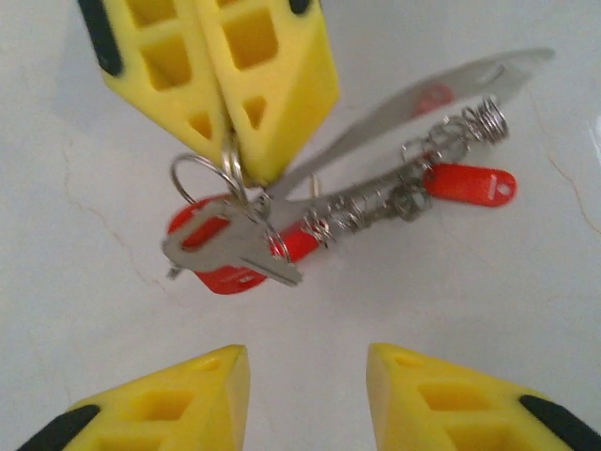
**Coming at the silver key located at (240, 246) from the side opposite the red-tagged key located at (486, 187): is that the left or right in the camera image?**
left

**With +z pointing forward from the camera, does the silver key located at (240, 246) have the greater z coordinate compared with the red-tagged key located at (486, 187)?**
no

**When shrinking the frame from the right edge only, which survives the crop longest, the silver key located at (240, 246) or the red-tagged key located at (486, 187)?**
the silver key

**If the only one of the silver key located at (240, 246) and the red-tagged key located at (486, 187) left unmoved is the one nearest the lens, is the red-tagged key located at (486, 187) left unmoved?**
no

